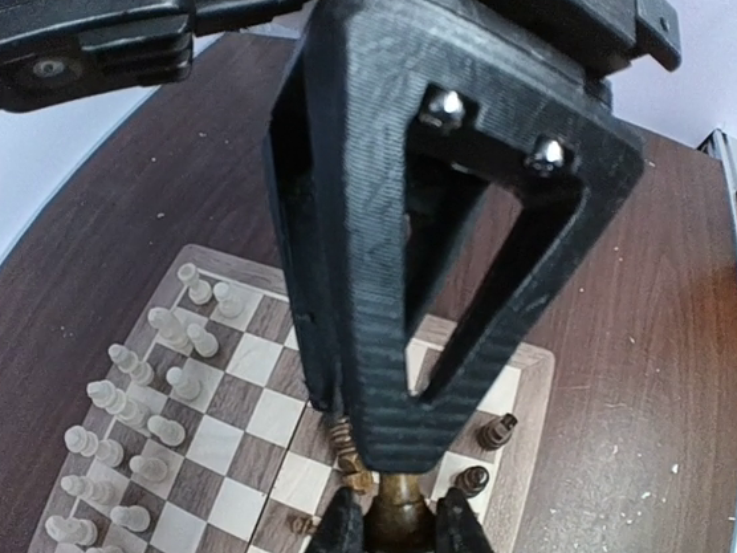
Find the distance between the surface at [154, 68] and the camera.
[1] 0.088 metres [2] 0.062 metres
1
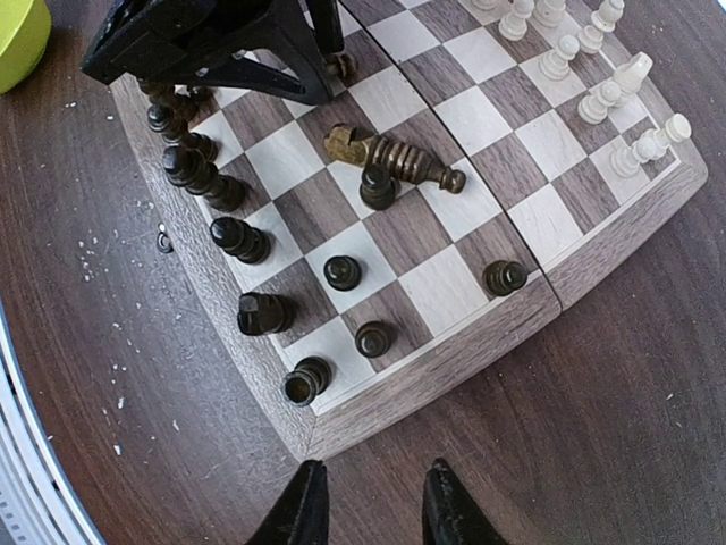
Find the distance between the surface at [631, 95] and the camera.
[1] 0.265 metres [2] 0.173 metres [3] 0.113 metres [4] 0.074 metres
2
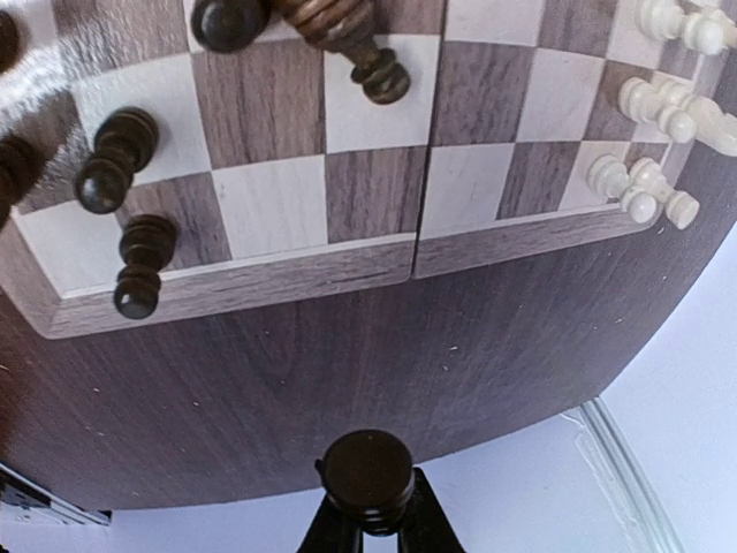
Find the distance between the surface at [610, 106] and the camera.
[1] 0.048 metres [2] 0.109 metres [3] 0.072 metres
2
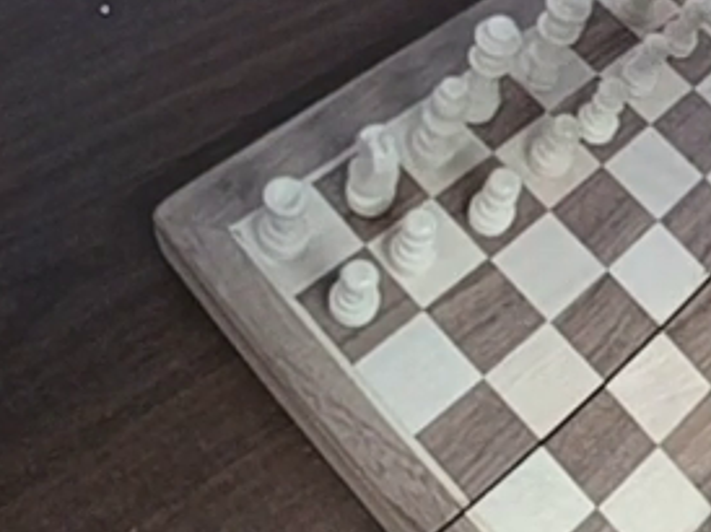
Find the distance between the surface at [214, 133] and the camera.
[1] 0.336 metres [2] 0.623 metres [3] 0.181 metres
1
